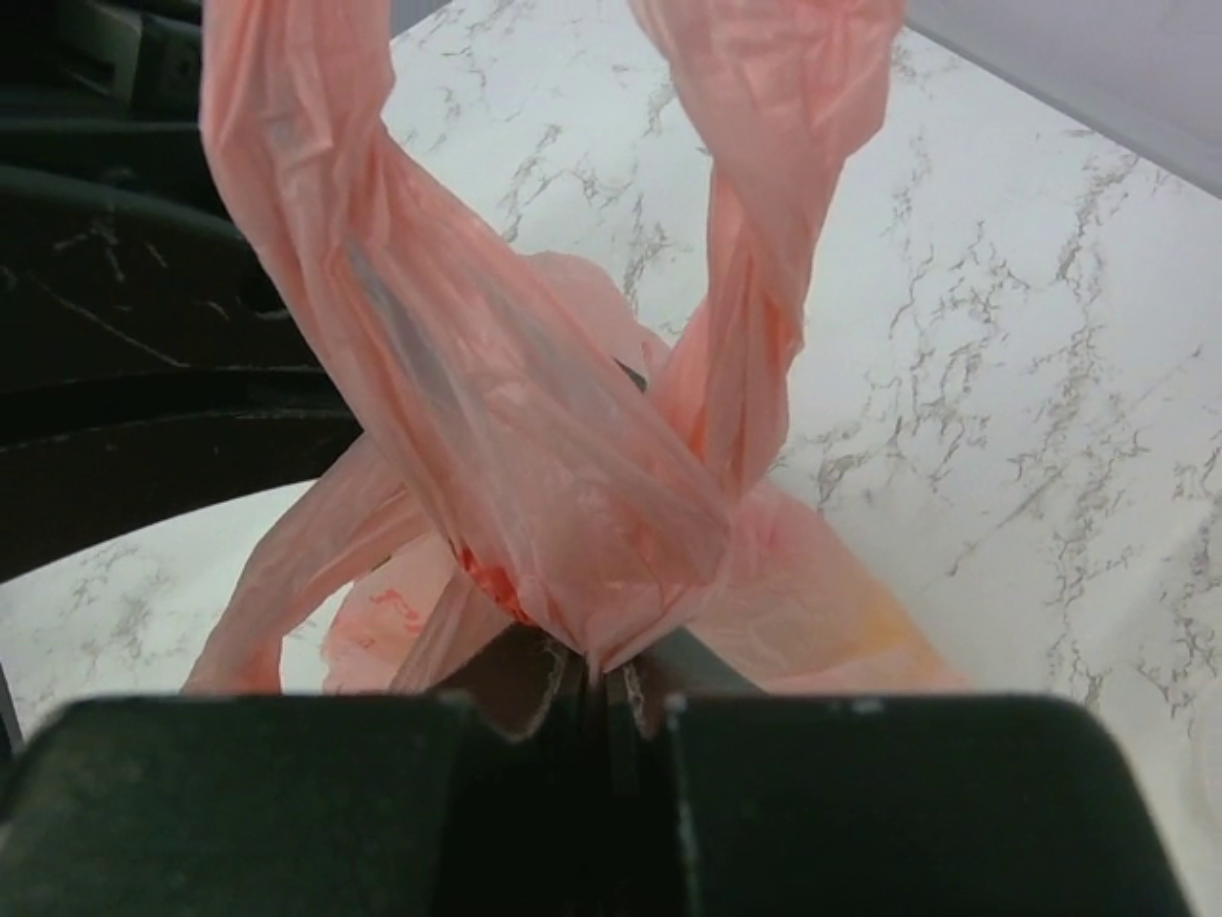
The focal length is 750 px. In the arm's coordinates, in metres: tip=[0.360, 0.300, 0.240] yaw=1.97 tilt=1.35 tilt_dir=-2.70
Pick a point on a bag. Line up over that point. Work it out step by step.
Bag: pixel (587, 507)
Spot straight below the gripper: (679, 725)
Offset right in the image ~ 0.009 m, ignoring height (the point only appears left of the landing spot because of the viewpoint)
Offset up in the image ~ -0.017 m, ignoring height (the point only appears above the landing spot because of the viewpoint)
Image right, in the arm's axes = (cos(yaw), sin(yaw)) = (cos(1.97), sin(1.97)) = (-0.389, 0.921)
Image up, in the arm's axes = (-sin(yaw), cos(yaw)) = (-0.921, -0.389)
Move = offset right * image right + offset up * image up = 0.009 * (-0.389, 0.921) + (-0.017) * (-0.921, -0.389) = (0.012, 0.015) m
Target = tip + move = (0.360, 0.300) + (0.012, 0.015) = (0.372, 0.315) m
Distance to move = sqrt(0.012**2 + 0.015**2) = 0.019 m
Lined up before moving (within 0.02 m)? 0.019 < 0.02, so yes
